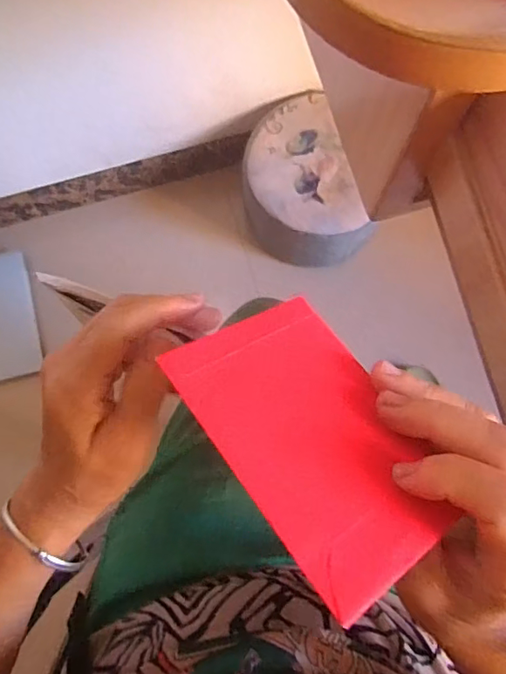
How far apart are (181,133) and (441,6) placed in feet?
2.671

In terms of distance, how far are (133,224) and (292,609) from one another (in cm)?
92.7

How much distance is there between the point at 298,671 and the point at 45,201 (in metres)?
0.985

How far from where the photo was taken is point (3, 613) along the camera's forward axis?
0.280 metres

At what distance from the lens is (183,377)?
197mm

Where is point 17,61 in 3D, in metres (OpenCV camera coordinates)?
(-0.343, -0.401, 0.756)

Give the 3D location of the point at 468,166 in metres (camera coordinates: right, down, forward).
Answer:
(0.118, -0.093, 0.287)

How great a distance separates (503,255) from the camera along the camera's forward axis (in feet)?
0.920

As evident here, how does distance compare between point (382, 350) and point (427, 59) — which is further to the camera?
point (382, 350)

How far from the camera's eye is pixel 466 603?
0.203 metres

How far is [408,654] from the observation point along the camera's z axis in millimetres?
350

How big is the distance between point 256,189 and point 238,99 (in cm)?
15.7

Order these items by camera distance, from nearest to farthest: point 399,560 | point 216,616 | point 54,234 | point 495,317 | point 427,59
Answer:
point 399,560, point 427,59, point 495,317, point 216,616, point 54,234

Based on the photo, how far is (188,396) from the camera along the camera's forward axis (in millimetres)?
194

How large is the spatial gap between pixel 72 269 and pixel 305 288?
52.0 cm

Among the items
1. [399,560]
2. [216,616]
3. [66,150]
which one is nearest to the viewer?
[399,560]

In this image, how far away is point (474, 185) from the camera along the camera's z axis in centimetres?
28.7

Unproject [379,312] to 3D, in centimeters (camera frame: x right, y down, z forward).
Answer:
(24.5, -4.7, 101.0)

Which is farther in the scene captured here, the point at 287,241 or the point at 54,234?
the point at 54,234

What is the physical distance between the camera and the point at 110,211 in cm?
111.5

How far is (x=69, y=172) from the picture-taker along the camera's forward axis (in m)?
0.967

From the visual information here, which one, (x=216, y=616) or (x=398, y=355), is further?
(x=398, y=355)

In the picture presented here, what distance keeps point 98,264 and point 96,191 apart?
169 mm
